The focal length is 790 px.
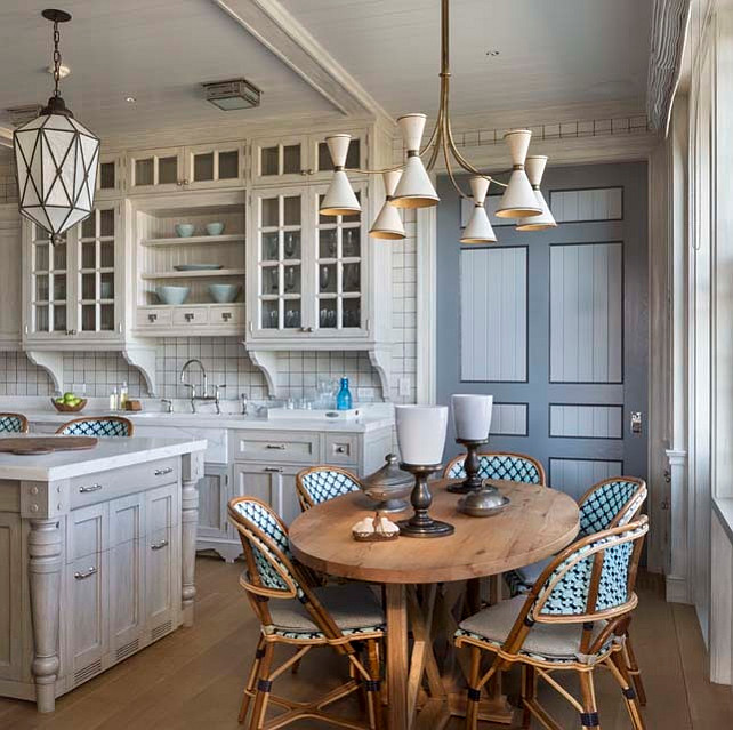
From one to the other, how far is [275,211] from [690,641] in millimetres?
3448

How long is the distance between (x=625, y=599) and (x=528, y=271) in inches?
112

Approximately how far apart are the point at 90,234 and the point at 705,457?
426 centimetres

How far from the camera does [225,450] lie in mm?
4953

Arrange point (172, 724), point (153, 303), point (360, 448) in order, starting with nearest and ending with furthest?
point (172, 724) < point (360, 448) < point (153, 303)

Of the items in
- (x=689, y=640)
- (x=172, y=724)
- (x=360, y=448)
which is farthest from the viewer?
(x=360, y=448)

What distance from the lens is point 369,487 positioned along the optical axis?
3.05 metres

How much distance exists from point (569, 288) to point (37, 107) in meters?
3.50

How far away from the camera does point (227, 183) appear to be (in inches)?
205

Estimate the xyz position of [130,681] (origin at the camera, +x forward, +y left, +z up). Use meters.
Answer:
(3.16, 0.95, -1.27)

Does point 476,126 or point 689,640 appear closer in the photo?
point 689,640

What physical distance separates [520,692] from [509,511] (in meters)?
0.72

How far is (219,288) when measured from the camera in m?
5.36

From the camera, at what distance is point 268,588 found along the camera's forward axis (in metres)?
2.51

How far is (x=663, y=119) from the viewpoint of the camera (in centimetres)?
409

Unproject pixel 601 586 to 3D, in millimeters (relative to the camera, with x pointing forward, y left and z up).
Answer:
(2371, -708, -669)

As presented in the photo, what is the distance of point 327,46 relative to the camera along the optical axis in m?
3.87

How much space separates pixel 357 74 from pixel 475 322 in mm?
1724

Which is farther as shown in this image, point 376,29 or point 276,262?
point 276,262

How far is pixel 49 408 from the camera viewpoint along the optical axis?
611cm

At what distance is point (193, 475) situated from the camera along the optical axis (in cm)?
376

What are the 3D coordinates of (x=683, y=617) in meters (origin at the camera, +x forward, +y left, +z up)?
(3.92, -1.58, -1.26)

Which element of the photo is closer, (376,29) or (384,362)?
(376,29)
